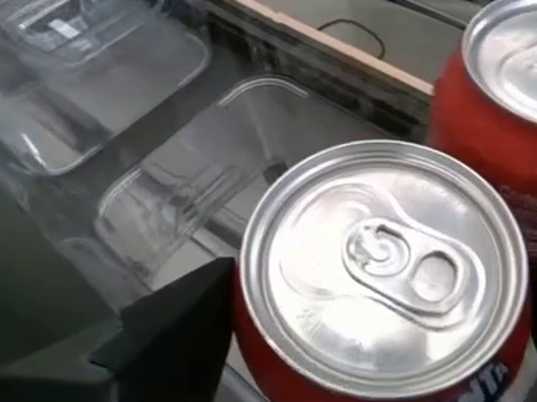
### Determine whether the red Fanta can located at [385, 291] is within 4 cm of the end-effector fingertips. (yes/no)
yes

